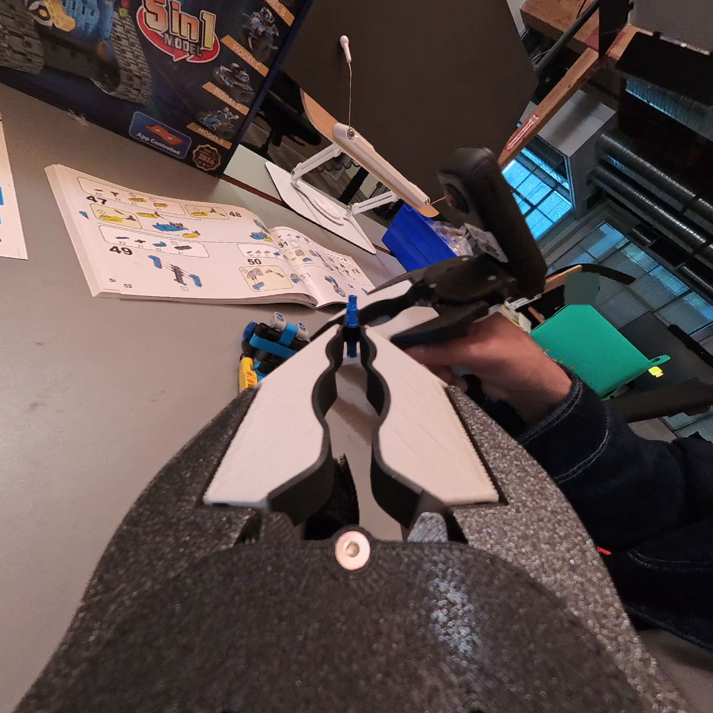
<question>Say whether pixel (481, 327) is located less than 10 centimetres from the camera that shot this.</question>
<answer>Nope.</answer>
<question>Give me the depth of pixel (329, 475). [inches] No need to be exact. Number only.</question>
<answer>3</answer>
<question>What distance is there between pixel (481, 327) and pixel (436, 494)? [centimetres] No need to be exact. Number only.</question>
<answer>21</answer>
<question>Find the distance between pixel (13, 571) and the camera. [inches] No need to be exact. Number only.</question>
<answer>4</answer>
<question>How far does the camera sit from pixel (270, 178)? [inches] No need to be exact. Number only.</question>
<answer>20</answer>
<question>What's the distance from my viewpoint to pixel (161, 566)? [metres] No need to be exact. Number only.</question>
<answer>0.05</answer>
